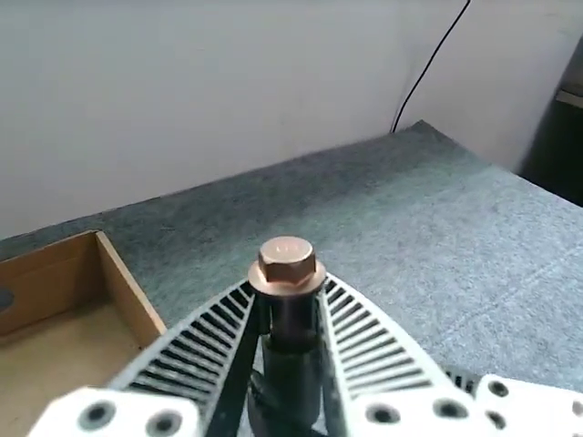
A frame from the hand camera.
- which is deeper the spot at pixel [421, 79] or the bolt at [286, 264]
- The spot at pixel [421, 79].
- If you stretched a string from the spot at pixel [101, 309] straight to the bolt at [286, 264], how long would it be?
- Approx. 25.4cm.
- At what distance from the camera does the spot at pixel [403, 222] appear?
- Approx. 46.3cm.
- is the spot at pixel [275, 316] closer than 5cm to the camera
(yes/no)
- No.
